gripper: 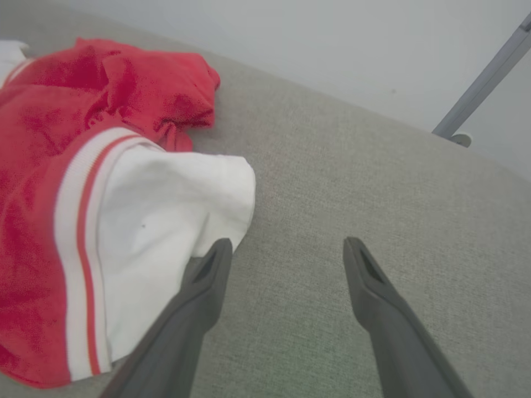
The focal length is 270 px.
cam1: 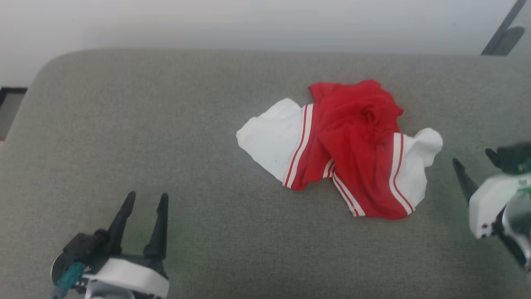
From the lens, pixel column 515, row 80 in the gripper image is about 37.0 centimetres away.
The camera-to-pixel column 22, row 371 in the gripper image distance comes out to 12.3 centimetres.
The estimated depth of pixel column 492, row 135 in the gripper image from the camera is 44.4 centimetres.
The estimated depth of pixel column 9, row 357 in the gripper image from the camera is 12.2 centimetres.
